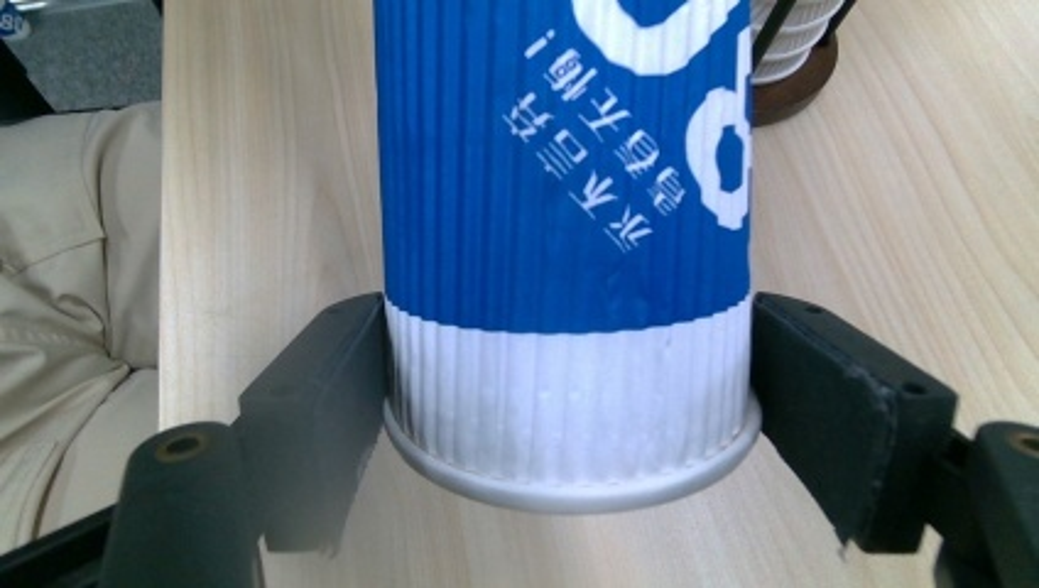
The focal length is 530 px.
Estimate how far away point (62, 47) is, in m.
1.094
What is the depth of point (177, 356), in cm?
21.1
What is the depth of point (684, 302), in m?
0.072
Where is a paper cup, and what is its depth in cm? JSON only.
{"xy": [564, 106], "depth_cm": 6.4}
